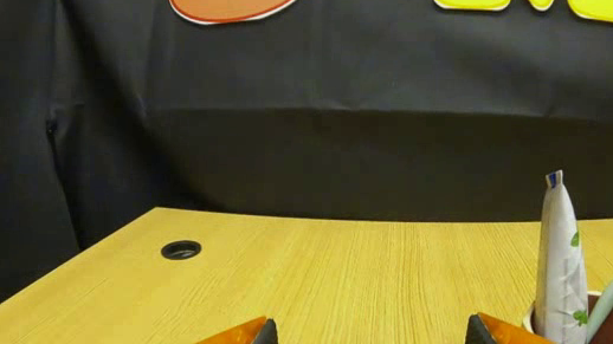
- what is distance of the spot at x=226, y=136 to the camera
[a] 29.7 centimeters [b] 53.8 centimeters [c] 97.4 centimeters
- b
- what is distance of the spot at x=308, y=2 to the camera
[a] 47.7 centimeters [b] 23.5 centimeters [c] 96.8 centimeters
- a
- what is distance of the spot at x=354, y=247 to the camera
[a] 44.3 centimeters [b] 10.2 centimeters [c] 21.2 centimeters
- a
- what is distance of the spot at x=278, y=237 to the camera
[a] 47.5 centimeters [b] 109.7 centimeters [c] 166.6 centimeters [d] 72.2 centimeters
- a
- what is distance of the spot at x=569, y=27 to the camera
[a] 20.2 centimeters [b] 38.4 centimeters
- b
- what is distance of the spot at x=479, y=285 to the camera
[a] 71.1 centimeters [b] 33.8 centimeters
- b
